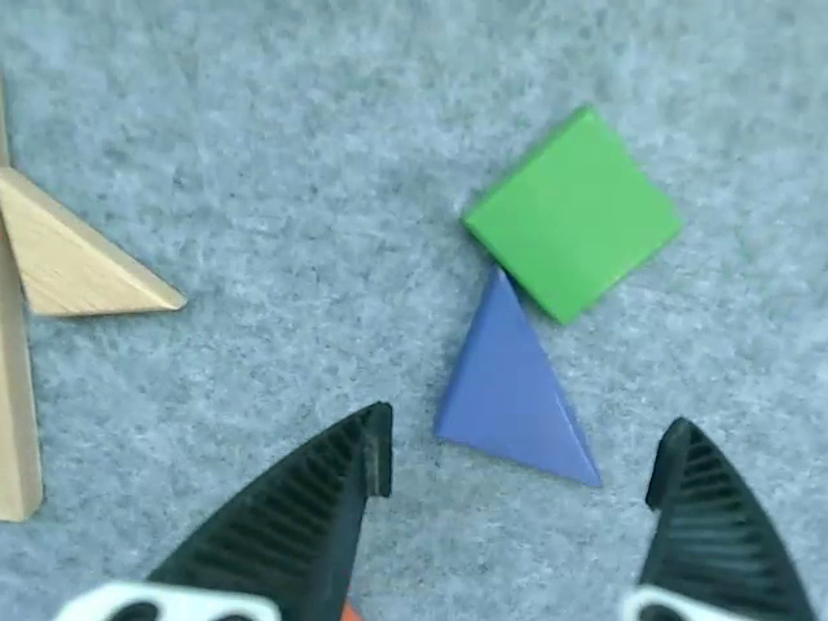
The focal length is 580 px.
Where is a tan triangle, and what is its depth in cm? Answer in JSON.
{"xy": [75, 272], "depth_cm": 13.3}
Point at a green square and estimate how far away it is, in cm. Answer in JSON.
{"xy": [578, 216], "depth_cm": 12.7}
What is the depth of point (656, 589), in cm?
7.6
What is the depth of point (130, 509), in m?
0.166
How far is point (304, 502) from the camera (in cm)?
9.4
